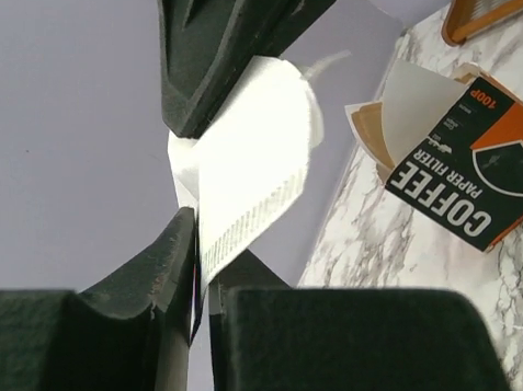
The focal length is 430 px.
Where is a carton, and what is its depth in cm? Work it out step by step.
Pixel: (456, 147)
Endpoints: (405, 201), (498, 82)
Apparent span = √((498 - 405)² + (201 - 82)²) = 151 px
Actual span ≈ 13.5 cm
Distance = focal length · actual span / apparent span = 430 · 13.5 / 151 = 38.4 cm
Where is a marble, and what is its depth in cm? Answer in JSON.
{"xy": [374, 243], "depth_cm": 61.8}
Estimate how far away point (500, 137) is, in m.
0.391
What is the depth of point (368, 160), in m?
0.758
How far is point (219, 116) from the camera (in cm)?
13.4
